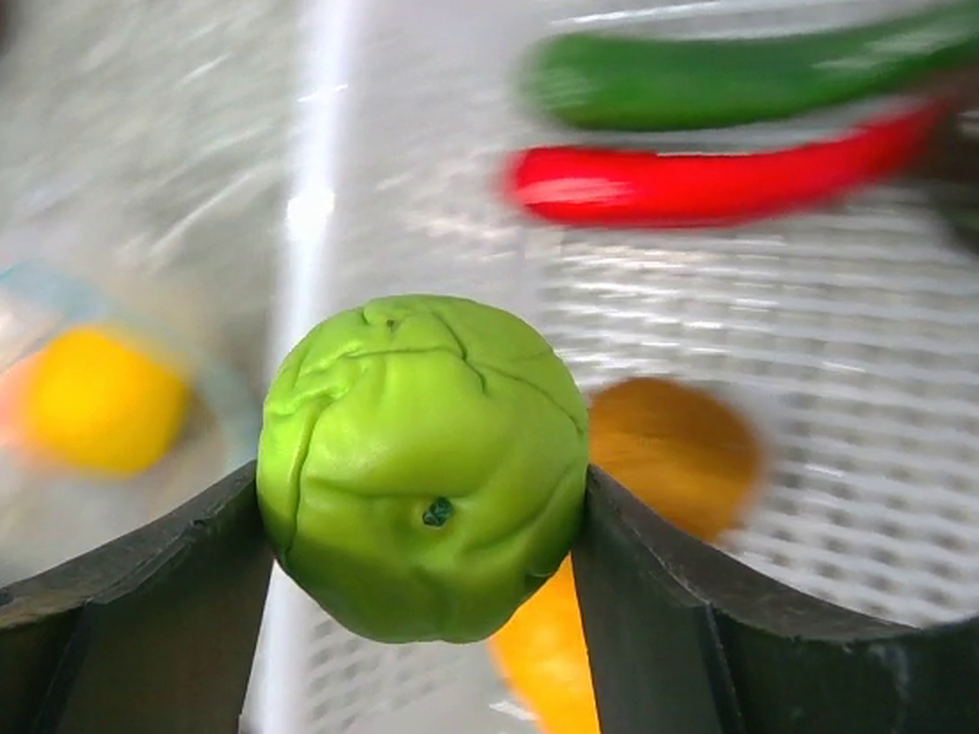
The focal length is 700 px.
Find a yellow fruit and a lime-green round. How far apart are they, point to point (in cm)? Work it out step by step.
Yellow fruit: at (105, 407), depth: about 33.8 cm
Lime-green round: at (423, 460), depth: about 10.9 cm
Difference in the image plane: about 16.3 cm
Depth difference = 33.8 - 10.9 = 22.9 cm
Straight-line distance = sqrt(difference in the image plane^2 + depth difference^2) = sqrt(16.3^2 + 22.9^2) = 28.1 cm
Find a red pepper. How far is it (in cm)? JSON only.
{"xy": [580, 186], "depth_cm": 24.3}
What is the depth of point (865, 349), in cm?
23.1
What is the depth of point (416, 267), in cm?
24.4
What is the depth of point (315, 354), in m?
0.123
